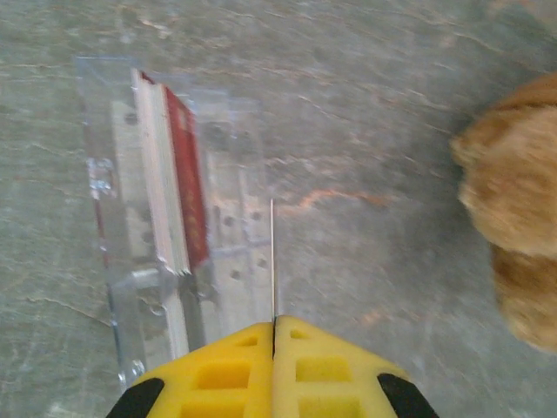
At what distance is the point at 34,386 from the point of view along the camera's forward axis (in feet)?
0.720

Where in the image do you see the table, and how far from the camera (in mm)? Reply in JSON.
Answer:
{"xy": [365, 113], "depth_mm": 289}

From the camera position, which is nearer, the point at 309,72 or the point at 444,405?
the point at 309,72

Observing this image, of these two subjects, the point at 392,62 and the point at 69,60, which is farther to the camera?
the point at 392,62

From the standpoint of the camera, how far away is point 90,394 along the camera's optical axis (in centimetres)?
22.9

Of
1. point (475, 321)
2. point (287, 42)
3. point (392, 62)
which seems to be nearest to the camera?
point (287, 42)

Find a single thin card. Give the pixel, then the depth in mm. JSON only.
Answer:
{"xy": [272, 261], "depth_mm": 263}

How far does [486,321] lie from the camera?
325mm

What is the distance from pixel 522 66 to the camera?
33.9 centimetres

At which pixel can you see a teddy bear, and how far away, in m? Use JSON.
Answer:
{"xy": [513, 227], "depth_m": 0.190}

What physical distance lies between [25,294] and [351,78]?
28.6 centimetres

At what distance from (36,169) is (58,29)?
9.4cm

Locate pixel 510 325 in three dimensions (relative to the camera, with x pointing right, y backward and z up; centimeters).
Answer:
(16.7, -24.0, -8.2)

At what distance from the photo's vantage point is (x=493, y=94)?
0.328 meters

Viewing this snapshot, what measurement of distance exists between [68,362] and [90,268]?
0.207 feet

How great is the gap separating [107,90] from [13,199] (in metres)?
0.093

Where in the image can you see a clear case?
(174,261)

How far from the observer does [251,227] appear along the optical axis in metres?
0.261

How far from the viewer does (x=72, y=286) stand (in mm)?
226

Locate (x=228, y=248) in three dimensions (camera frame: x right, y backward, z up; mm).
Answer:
(-34, -256, -29)

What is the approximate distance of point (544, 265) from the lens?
22.6 centimetres
